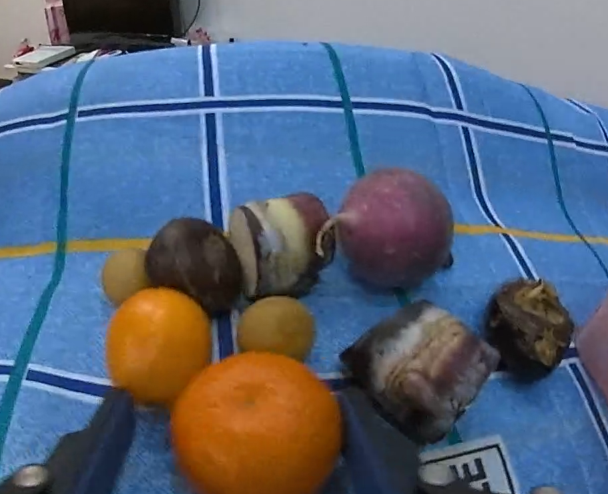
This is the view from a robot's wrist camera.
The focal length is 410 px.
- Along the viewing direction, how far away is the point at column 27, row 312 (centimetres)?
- 14.2 centimetres
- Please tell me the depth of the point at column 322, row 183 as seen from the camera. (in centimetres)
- 21.1 centimetres
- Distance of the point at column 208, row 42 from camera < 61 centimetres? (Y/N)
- N
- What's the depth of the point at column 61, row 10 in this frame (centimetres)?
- 158.9 centimetres
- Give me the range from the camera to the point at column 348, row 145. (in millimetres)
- 222 millimetres
